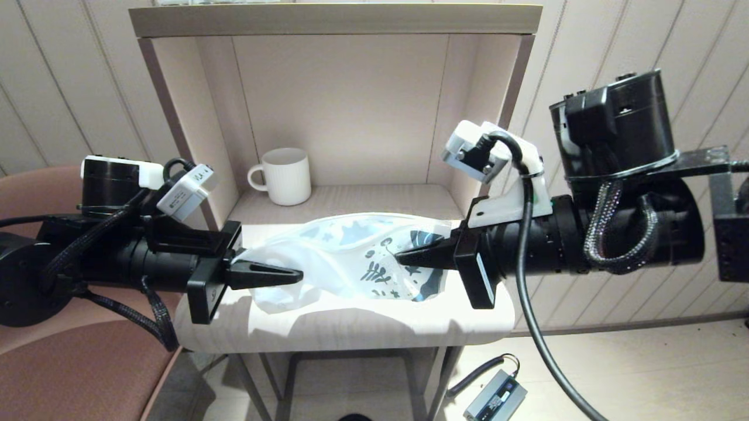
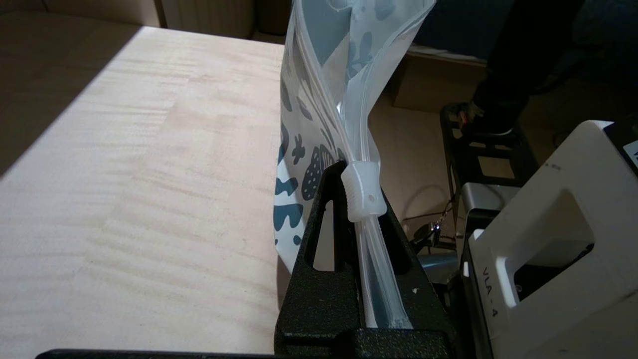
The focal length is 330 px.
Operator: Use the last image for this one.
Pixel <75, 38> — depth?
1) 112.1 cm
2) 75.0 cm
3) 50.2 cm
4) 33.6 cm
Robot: 4)
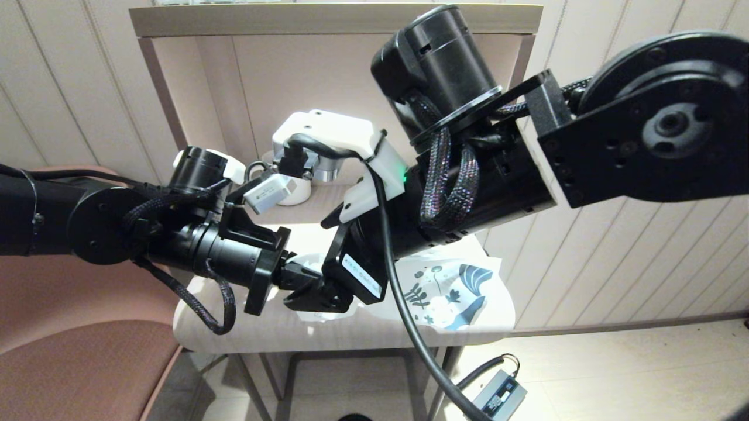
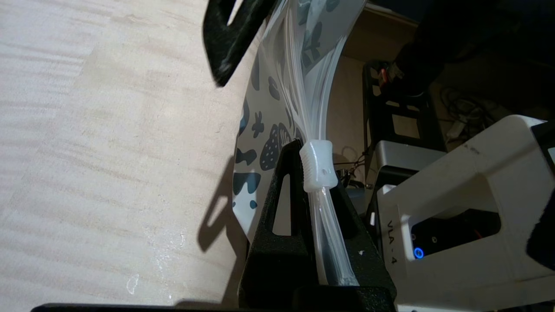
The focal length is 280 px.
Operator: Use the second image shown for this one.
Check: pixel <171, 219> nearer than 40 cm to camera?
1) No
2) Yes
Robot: 2)
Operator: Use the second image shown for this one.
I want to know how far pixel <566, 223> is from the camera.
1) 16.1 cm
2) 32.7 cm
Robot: 2)
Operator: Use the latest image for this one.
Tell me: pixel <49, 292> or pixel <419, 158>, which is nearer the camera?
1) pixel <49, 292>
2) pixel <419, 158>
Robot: 1)
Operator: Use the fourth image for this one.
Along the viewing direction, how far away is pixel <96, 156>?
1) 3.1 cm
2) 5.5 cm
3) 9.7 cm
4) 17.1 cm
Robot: 4)
